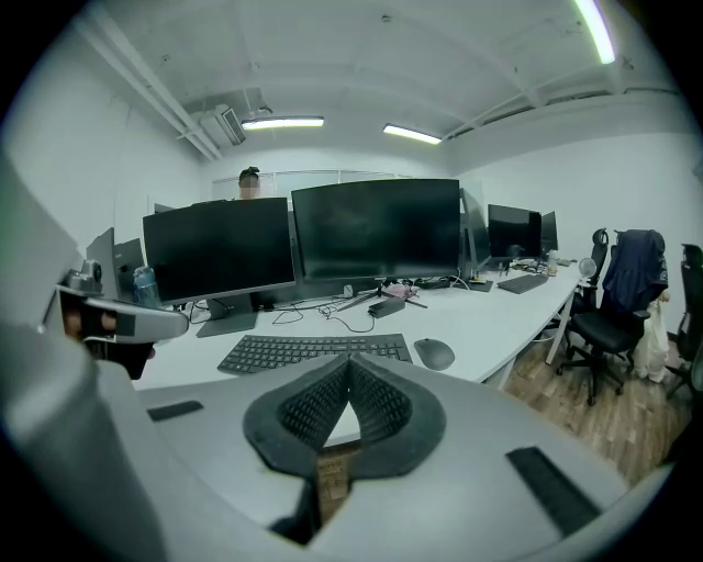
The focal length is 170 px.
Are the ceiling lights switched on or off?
The ceiling lights are switched on.
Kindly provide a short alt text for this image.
Fisheye view of a gripper in front of a white desk in a bright office.
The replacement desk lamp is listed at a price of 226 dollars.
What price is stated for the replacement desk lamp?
226 dollars
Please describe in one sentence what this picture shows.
A wide-angle view from a gripper shows a white office desk with several monitors, keyboards and a mouse, with office chairs on a wood-look floor to the right and a person partly visible behind the screens.
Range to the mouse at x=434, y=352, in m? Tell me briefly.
0.30 metres, roughly.
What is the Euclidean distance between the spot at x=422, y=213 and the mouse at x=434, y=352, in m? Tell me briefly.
Best guess: 0.45 metres.
